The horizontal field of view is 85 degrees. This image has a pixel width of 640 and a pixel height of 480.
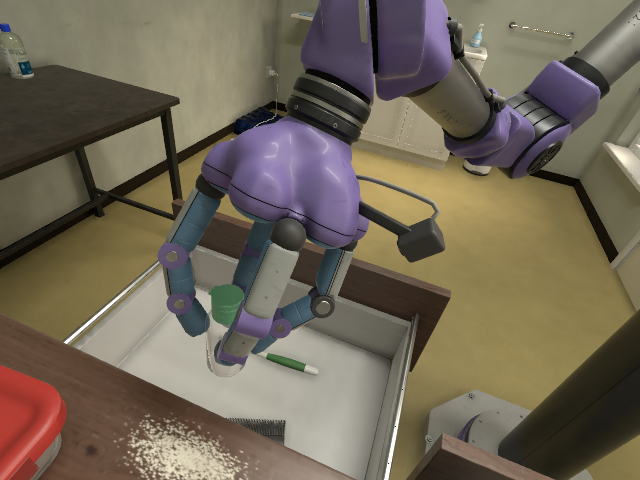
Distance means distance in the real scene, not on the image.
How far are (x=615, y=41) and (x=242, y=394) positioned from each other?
2.386 feet

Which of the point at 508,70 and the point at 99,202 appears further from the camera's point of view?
the point at 508,70

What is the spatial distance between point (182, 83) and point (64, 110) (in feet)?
3.939

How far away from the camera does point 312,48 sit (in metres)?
0.227

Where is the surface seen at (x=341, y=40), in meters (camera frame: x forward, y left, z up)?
(0.220, -0.014, 0.125)

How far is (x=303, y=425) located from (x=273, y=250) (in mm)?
424

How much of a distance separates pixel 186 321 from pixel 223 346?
5.6cm

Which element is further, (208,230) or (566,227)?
(566,227)

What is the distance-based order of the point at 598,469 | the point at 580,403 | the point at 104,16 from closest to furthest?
the point at 580,403 → the point at 598,469 → the point at 104,16

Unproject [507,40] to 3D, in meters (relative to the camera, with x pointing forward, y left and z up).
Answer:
(2.511, -1.343, 1.429)

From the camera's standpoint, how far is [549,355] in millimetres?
1484

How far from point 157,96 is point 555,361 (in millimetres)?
1898

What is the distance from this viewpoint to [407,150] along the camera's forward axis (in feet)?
9.031

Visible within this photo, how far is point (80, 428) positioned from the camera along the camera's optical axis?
12.31 inches

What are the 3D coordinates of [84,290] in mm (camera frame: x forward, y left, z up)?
(1438, 966, -207)

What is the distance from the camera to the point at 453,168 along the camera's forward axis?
286.1 cm

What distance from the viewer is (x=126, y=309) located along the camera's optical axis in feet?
1.808

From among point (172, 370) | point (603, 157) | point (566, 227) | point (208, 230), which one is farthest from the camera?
point (603, 157)

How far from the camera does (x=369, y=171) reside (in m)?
2.623

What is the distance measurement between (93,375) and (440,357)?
1315mm

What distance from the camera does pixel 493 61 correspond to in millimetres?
2608

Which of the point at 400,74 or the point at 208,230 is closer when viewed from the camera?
the point at 400,74

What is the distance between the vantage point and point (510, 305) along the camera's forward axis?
5.548 feet
